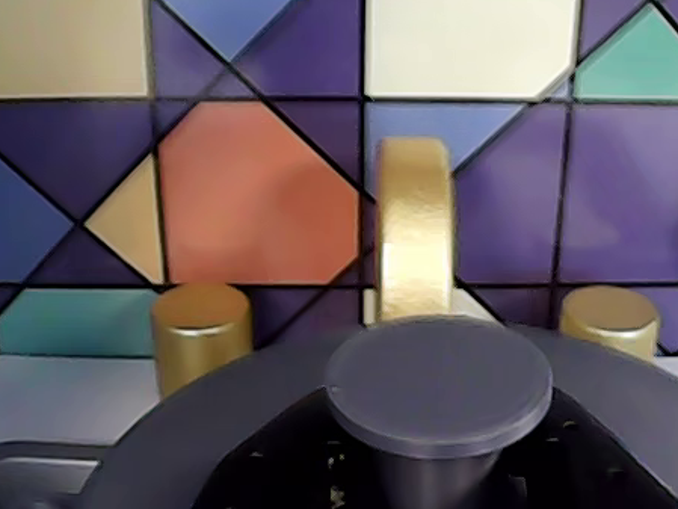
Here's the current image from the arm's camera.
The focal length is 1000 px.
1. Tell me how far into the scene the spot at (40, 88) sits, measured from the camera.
Looking through the camera, the spot at (40, 88) is about 262 millimetres away.
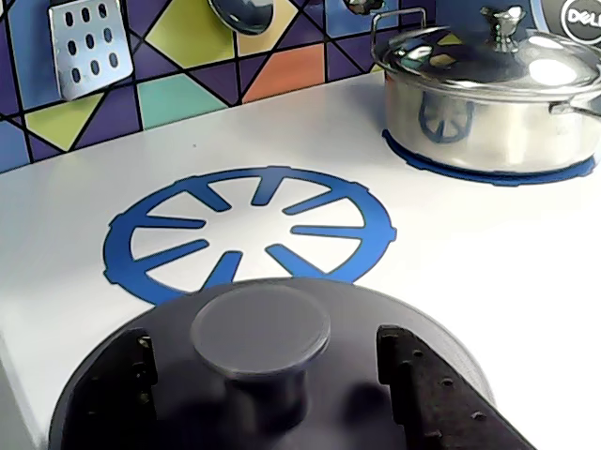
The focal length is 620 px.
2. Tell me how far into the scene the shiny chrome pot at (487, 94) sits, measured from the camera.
Looking through the camera, the shiny chrome pot at (487, 94) is about 221 millimetres away.
